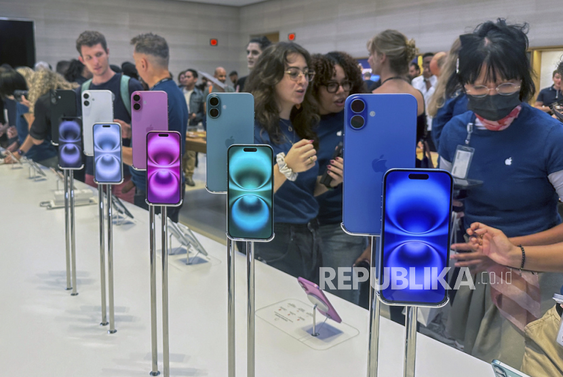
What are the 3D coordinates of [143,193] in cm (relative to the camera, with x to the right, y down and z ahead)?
(-78, 3, 271)

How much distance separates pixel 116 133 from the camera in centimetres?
113

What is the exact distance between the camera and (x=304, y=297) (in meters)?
1.22

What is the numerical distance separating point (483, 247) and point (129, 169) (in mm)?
2170

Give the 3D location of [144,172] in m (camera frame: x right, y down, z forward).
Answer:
(-0.70, -0.08, 2.45)

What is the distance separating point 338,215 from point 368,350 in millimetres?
1235

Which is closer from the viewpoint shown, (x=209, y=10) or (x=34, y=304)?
(x=34, y=304)

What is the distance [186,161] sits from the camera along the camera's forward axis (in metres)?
5.64

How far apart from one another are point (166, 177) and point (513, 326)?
3.40 feet

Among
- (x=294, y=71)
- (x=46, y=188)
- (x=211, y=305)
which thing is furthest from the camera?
(x=46, y=188)

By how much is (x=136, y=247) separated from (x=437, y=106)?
4.31ft

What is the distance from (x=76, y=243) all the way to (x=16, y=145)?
7.69 feet

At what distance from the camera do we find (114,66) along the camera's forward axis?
5121mm

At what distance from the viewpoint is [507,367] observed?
0.58 meters

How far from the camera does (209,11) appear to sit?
32.6 ft

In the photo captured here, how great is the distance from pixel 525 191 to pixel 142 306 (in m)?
1.06

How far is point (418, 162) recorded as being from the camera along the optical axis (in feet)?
8.63

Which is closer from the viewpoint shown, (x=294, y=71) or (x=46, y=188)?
(x=294, y=71)

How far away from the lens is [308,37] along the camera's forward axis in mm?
8570

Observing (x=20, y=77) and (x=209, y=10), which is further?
(x=209, y=10)

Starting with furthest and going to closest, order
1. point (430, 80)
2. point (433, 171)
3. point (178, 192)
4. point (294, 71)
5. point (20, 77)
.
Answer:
point (430, 80), point (20, 77), point (294, 71), point (178, 192), point (433, 171)

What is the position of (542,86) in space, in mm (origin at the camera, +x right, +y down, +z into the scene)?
(2583, -1008, 4727)

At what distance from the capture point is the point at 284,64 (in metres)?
1.69
